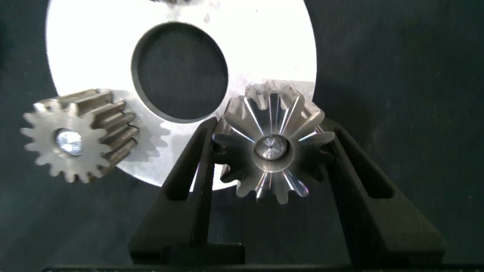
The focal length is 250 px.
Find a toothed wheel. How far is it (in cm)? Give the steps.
Pixel: (81, 133)
Opposite edges: (69, 94), (92, 179)
Size in pixels = √((92 − 69)² + (179 − 94)²) = 88 px
Real size ≈ 4.1 cm
Depth = focal length × real size ÷ size in pixels = 250 × 4.1 ÷ 88 = 11.6 cm
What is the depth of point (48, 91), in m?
0.141
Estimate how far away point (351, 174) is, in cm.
8.4
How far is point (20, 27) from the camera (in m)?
0.130
